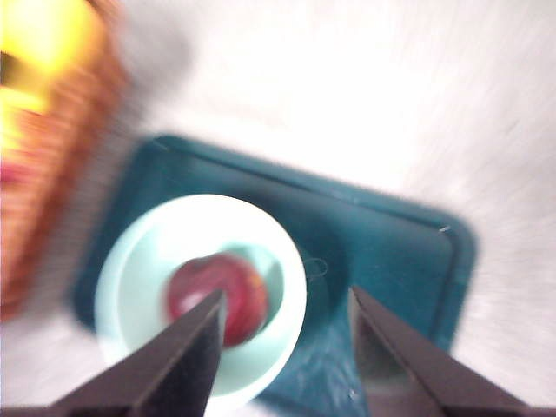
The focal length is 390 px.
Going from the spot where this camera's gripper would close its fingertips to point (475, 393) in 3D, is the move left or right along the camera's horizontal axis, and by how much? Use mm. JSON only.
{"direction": "right", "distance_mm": 32}

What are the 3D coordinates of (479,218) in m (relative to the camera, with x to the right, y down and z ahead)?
(0.129, 0.007, 0.261)

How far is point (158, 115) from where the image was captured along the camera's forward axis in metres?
0.329

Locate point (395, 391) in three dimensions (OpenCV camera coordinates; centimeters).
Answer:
(2.3, 3.9, 8.3)

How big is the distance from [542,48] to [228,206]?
0.822 feet

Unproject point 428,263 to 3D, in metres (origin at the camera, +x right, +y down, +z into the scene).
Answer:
(0.094, 0.037, 0.257)

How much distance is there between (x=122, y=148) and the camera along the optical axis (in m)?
0.327

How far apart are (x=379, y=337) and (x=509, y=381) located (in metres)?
0.198

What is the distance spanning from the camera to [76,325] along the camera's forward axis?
0.297 meters

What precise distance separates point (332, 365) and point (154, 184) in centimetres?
18.9

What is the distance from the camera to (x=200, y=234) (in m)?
0.266

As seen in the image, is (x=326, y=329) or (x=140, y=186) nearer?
(x=326, y=329)

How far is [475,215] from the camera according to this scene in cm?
26.2

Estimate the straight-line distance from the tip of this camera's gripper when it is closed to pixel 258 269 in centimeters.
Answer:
13.7

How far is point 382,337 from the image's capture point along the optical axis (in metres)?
0.089

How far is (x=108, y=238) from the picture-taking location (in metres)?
0.307

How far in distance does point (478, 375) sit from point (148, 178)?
285mm

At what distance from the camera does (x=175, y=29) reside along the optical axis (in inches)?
13.64

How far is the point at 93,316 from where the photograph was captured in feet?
0.959

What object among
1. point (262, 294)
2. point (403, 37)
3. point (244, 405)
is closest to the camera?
point (262, 294)

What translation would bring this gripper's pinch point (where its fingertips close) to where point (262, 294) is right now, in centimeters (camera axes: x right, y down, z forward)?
(-1.5, 2.4, 11.7)

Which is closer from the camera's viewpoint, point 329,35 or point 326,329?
point 326,329

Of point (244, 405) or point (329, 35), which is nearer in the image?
point (244, 405)

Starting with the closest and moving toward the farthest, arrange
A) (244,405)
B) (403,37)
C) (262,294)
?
1. (262,294)
2. (244,405)
3. (403,37)

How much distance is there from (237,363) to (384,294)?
104mm

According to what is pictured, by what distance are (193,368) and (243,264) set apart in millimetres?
146

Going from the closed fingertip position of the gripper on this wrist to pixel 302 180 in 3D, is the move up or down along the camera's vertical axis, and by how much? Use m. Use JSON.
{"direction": "up", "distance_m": 0.049}
